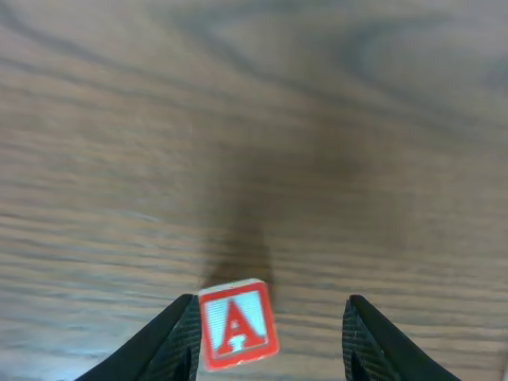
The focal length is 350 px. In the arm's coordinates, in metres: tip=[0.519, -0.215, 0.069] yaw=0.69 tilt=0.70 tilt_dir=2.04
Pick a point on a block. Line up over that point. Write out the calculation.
Block: pixel (236, 325)
Going straight down, the gripper lands at: (246, 298)
Error right in the image ≈ -0.004 m
Error up in the image ≈ -0.010 m
Image right, in the arm's axes = (cos(yaw), sin(yaw)) = (cos(0.69), sin(0.69)) = (0.771, 0.637)
Image up, in the arm's axes = (-sin(yaw), cos(yaw)) = (-0.637, 0.771)
Move = error right · image right + error up · image up = -0.004 · (0.771, 0.637) + (-0.010) · (-0.637, 0.771) = (0.003, -0.010) m
New position = tip + move = (0.519, -0.215) + (0.003, -0.010) = (0.522, -0.225) m
Length of the move = √(0.003² + (-0.010)²) = 0.010 m
Lined up before moving (within 0.02 m)? 0.010 < 0.02, so yes
